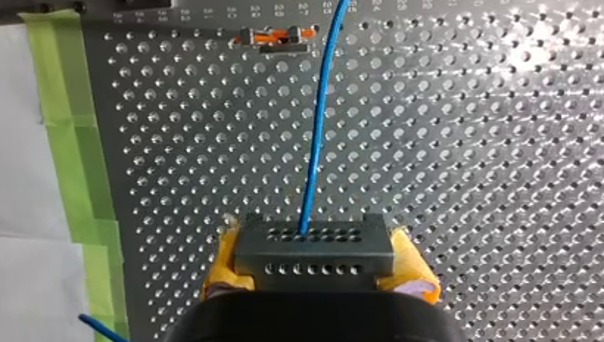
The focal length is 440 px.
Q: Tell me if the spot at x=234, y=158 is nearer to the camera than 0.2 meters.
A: No.
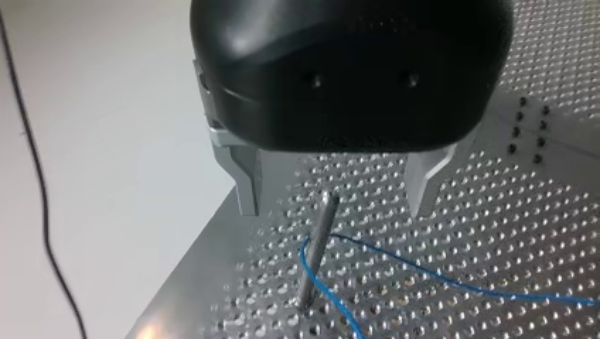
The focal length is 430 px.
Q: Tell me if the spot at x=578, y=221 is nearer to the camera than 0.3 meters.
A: No.
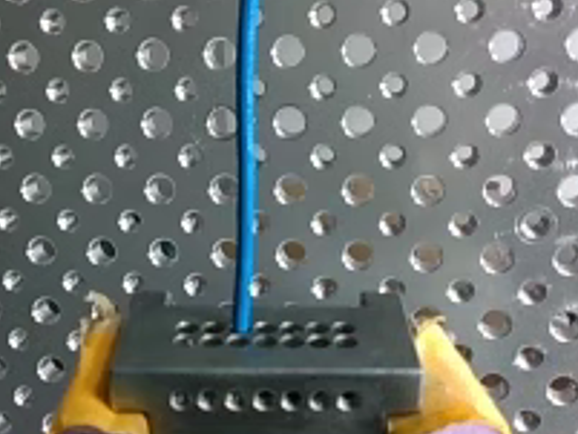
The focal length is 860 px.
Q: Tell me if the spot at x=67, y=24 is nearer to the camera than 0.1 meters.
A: No.
